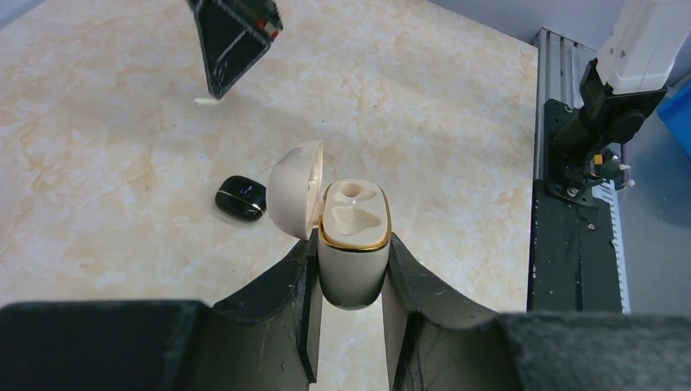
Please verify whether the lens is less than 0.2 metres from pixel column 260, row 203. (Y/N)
N
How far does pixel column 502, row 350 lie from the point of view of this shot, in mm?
33
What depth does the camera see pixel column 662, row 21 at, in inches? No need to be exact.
13
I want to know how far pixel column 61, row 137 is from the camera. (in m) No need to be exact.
0.37
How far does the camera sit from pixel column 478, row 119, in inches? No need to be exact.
21
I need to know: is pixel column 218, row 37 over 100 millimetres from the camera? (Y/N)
Y
